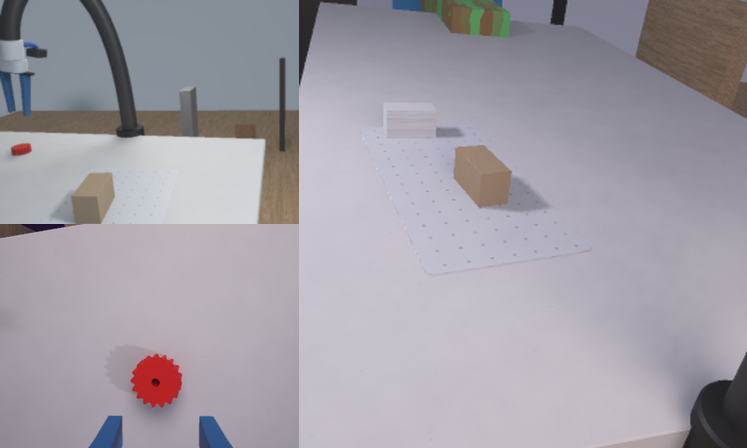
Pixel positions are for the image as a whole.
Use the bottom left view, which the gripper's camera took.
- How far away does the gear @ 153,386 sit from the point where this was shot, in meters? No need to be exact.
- ~0.26 m
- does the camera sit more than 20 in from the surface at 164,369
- no
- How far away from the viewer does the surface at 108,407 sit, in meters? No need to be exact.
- ~0.29 m
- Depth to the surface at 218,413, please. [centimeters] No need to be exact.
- ~27 cm
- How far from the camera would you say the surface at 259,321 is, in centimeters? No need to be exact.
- ~25 cm
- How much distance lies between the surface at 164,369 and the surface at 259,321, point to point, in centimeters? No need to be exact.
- ~11 cm
